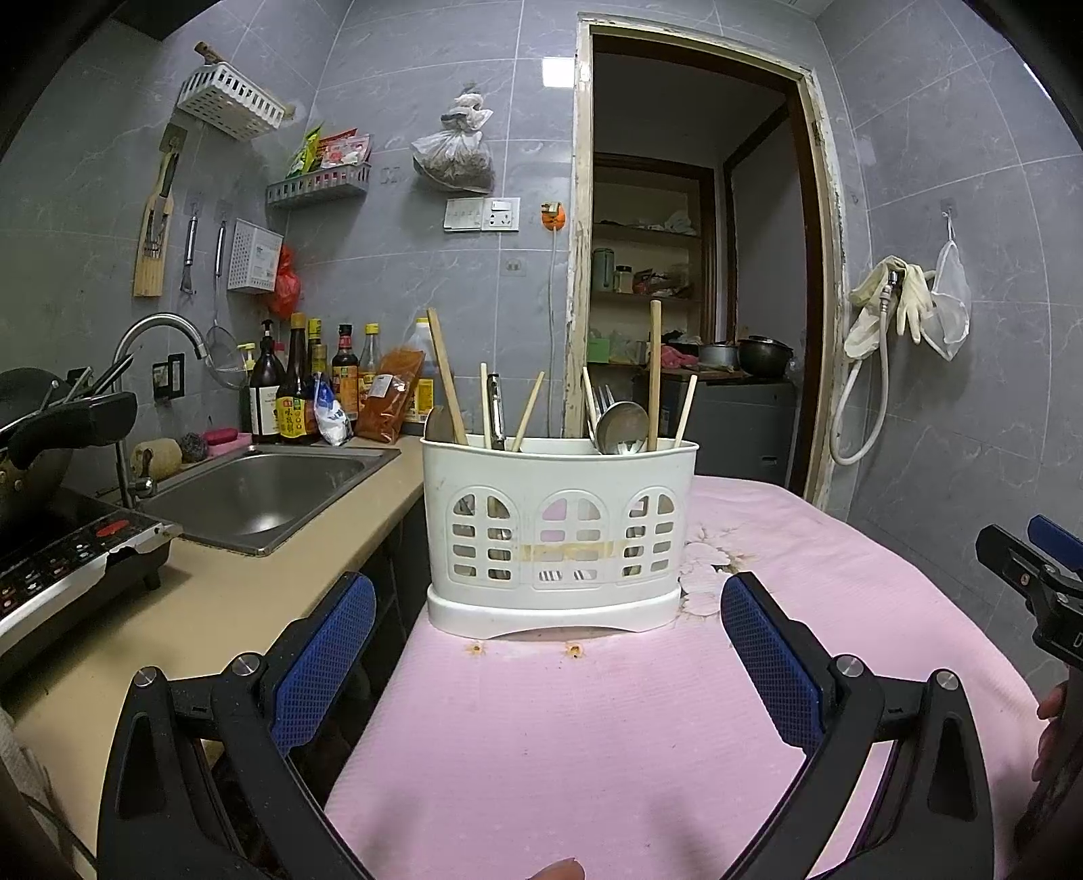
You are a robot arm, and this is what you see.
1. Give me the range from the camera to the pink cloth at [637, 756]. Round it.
around 16 cm
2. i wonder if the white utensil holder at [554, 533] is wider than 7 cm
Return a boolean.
true
